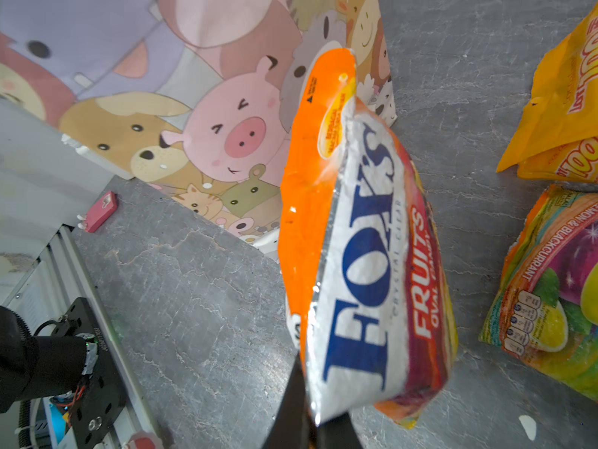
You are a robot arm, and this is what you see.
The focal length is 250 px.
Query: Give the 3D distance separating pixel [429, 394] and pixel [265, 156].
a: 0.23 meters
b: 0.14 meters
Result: b
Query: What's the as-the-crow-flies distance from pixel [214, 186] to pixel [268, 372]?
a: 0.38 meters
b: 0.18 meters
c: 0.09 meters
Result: b
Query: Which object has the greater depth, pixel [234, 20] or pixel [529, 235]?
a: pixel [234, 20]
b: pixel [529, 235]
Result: b
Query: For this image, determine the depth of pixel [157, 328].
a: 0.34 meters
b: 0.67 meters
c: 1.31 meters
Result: a
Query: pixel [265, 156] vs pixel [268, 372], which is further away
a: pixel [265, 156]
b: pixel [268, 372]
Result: b
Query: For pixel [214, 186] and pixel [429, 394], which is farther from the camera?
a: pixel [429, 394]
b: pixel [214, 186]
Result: b
